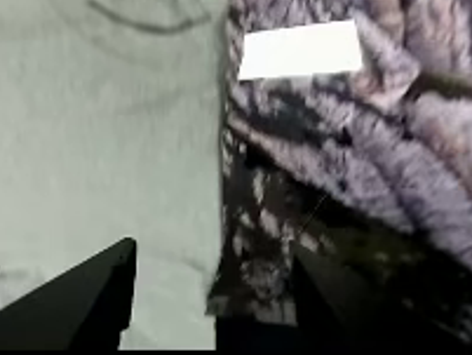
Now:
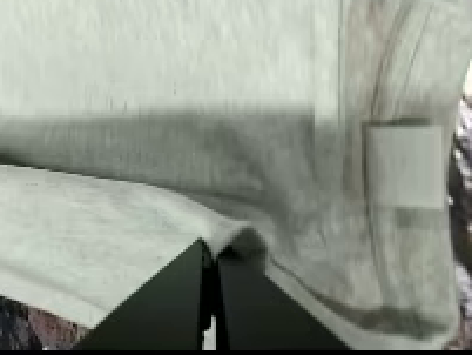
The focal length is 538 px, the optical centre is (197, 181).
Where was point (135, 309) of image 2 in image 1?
on the gripper
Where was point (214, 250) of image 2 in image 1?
on the gripper
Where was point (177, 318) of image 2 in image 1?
on the gripper
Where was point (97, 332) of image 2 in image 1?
on the gripper
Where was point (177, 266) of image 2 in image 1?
on the gripper
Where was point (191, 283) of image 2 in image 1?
on the gripper
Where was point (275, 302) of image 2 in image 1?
on the gripper
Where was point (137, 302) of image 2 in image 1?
on the gripper
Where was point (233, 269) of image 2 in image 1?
on the gripper
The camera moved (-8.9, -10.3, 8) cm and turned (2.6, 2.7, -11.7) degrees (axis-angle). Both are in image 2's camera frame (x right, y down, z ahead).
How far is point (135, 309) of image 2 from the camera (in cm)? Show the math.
Same point in image 1: it moves with the camera, so can't triangulate
Estimated depth ≈ 11.4 cm
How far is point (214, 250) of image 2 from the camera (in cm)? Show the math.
Same point in image 1: it moves with the camera, so can't triangulate
Estimated depth ≈ 15.3 cm
